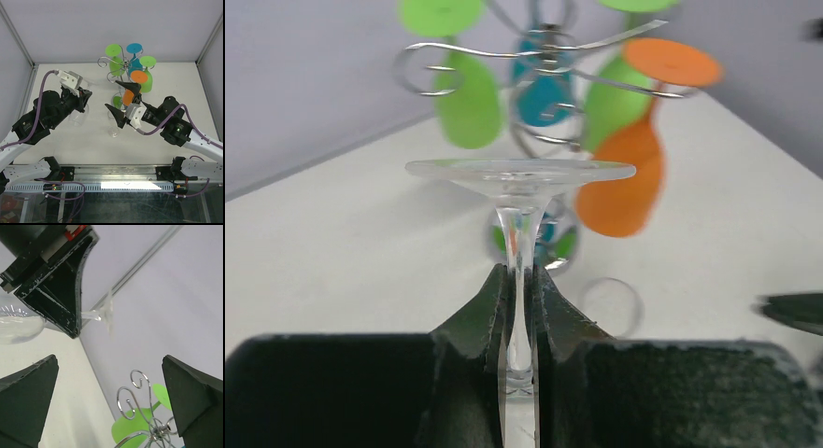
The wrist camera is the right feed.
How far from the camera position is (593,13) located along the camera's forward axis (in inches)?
31.13

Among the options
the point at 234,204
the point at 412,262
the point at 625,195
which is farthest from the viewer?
the point at 234,204

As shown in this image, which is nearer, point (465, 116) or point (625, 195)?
point (625, 195)

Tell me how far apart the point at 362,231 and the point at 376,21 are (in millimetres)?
328

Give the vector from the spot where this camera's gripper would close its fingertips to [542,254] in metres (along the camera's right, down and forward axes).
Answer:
(0.028, 0.023, 0.401)

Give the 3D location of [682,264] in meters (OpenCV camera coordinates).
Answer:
(0.244, 0.057, 0.563)

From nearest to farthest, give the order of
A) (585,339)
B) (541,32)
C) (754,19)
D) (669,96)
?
(585,339)
(669,96)
(541,32)
(754,19)

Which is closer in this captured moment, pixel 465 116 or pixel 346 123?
pixel 465 116

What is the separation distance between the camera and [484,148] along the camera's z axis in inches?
26.77

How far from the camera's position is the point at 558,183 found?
4.41 inches

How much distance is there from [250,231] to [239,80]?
0.228 meters

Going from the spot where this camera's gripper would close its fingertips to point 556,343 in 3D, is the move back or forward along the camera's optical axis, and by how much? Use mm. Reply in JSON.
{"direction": "back", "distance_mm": 78}

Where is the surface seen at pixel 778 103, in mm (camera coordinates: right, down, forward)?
(492, -241, 700)

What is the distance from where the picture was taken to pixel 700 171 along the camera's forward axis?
66.2cm

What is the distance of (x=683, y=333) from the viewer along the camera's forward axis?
0.508 meters

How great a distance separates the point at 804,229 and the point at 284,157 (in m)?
0.894

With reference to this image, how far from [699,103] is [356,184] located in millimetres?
695

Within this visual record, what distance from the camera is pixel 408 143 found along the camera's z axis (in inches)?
26.97

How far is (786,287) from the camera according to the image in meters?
0.545

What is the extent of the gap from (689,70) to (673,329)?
36.5 centimetres

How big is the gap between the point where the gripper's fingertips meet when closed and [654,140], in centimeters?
22.6

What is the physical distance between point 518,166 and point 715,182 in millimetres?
637

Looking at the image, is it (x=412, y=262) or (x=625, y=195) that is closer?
(x=625, y=195)

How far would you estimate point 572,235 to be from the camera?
0.569 m

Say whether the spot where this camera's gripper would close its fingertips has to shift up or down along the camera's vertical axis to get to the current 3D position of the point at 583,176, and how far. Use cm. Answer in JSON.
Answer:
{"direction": "up", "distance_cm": 3.4}

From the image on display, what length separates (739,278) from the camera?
0.552 metres

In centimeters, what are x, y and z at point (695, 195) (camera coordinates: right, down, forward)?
(29.7, -5.6, 63.4)
